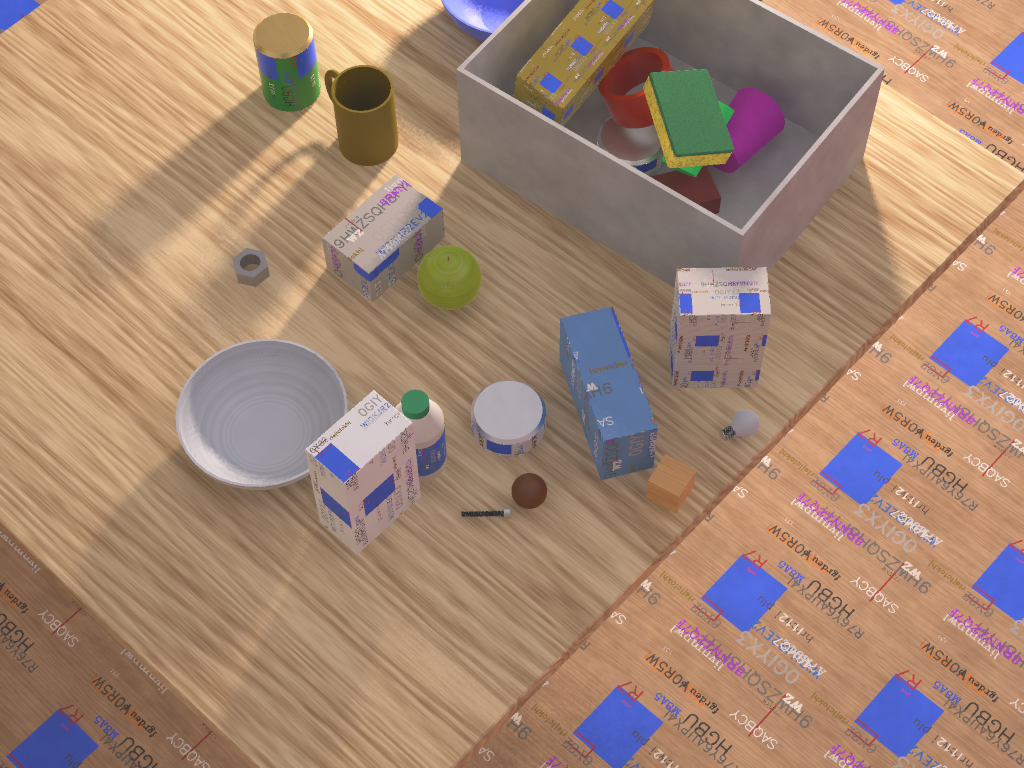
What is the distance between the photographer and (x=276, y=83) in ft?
7.663

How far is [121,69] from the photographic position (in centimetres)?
242.4

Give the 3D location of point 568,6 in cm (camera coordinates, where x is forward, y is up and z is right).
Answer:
(235.1, 47.2, 7.1)

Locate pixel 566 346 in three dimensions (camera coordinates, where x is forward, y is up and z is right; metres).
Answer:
(2.116, 0.042, 0.061)

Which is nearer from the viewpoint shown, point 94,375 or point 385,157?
point 94,375

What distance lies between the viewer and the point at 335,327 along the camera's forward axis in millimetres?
2215

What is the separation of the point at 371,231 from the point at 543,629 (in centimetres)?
52.4

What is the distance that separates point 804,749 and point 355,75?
47.90 inches

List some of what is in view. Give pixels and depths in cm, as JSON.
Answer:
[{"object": "box", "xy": [718, 327], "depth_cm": 205.7}, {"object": "can", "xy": [508, 417], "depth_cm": 210.9}]

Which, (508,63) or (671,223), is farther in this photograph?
(508,63)

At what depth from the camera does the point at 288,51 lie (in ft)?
7.523

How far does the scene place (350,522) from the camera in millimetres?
1995

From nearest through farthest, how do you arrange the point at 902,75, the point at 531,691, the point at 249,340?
the point at 531,691 < the point at 249,340 < the point at 902,75

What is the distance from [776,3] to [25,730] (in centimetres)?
189.5

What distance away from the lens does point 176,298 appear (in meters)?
2.239

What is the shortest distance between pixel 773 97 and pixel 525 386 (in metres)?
0.527

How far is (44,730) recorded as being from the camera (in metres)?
2.819

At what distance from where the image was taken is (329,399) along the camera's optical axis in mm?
2136
